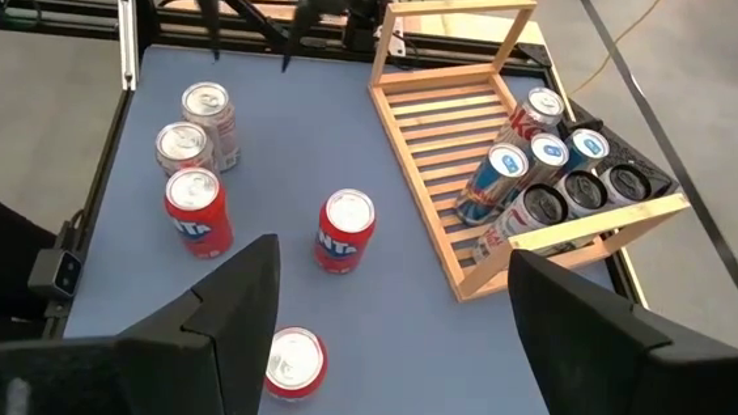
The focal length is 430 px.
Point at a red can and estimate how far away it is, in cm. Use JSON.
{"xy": [196, 195], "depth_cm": 45.1}
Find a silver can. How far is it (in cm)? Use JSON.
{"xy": [206, 100], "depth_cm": 52.0}
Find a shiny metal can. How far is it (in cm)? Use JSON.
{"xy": [296, 371], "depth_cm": 38.2}
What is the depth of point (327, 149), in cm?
66.0
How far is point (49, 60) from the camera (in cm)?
161.8
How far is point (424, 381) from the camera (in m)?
0.508
